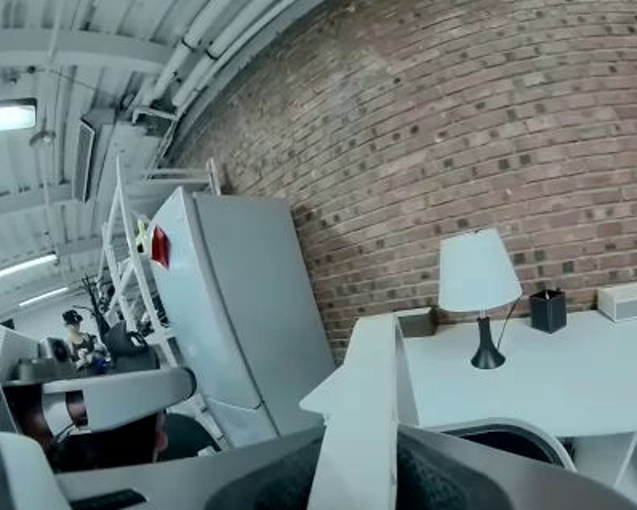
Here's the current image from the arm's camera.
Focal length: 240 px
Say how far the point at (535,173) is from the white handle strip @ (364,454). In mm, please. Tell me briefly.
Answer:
Roughly 1017 mm in a straight line.
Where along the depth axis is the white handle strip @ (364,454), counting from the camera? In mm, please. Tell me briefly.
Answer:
Close to 61 mm.
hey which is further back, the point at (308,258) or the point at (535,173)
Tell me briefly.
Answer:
It's the point at (308,258).
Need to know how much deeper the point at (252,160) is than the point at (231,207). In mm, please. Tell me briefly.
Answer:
Close to 503 mm.
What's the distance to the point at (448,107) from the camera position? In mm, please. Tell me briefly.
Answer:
It's 811 mm away.
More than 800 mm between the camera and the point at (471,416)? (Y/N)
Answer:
N
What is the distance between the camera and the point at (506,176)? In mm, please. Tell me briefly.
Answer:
Estimated at 716 mm.
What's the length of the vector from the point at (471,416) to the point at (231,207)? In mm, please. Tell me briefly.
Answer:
Roughly 1047 mm.
